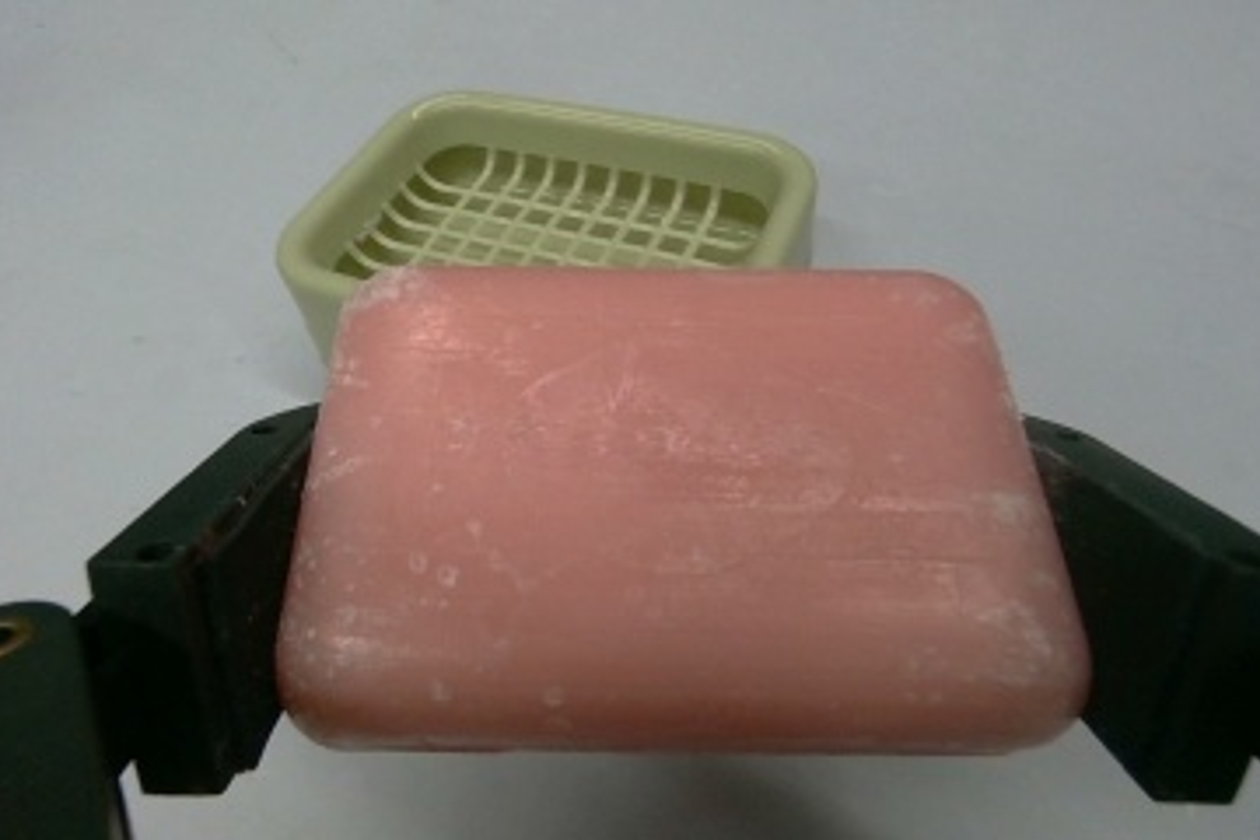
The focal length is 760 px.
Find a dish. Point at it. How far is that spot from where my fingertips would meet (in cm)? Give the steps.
Where the fingertips would meet: pixel (650, 463), depth ~ 11.2 cm
Dish: pixel (551, 201), depth ~ 21.6 cm
Ahead = object depth - fingertip depth = 21.6 - 11.2 = 10.4 cm
Right of the fingertips ~ -2.0 cm
Down from the fingertips ~ -6.8 cm
Distance = sqrt(ahead**2 + right**2 + down**2) = sqrt(10.4**2 + (-2.0)**2 + (-6.8)**2) = 12.6 cm
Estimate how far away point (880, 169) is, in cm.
22.7
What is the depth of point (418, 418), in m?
0.074
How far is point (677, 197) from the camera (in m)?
0.202
